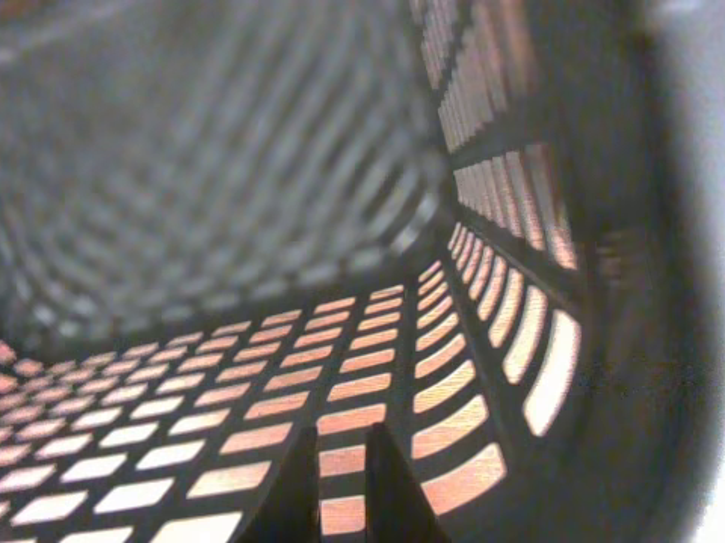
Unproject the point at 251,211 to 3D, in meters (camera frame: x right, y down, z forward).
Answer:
(-0.078, -0.042, 0.342)

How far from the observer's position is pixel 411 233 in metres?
0.340

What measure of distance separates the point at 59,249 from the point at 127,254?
5.9 centimetres

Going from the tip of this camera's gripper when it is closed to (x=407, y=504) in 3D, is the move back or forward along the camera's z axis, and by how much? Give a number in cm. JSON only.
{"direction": "back", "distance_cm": 2.9}

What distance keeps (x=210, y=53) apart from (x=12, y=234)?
0.713ft

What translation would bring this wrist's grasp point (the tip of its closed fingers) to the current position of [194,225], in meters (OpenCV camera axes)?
(-0.119, -0.068, 0.256)

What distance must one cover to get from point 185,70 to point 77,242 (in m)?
0.157

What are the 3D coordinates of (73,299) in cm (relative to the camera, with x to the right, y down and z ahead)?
(-23.0, 2.2, 38.3)

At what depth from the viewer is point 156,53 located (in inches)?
12.90

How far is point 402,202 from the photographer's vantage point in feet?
1.090

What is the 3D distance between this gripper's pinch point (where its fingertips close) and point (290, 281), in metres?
0.262

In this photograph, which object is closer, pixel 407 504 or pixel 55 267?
pixel 407 504

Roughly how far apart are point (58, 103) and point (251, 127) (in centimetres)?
15.0

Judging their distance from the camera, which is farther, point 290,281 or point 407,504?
point 290,281

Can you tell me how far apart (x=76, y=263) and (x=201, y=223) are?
11.4 cm

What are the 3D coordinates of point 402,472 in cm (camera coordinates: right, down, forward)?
(0.6, 3.0, 7.2)

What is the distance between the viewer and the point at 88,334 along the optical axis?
387 mm

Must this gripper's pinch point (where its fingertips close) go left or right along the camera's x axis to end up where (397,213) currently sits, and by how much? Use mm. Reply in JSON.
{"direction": "right", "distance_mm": 27}

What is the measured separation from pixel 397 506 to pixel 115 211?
0.358m

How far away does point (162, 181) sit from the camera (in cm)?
34.8

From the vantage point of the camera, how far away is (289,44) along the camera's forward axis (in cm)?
31.3

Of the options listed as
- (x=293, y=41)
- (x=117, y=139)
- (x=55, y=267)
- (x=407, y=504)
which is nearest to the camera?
(x=407, y=504)

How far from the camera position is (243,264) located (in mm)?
352

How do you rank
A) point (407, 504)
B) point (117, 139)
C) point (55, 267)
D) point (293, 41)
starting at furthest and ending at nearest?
1. point (55, 267)
2. point (117, 139)
3. point (293, 41)
4. point (407, 504)

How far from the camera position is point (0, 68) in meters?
0.349

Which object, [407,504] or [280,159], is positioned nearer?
[407,504]

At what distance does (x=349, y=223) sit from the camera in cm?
33.5
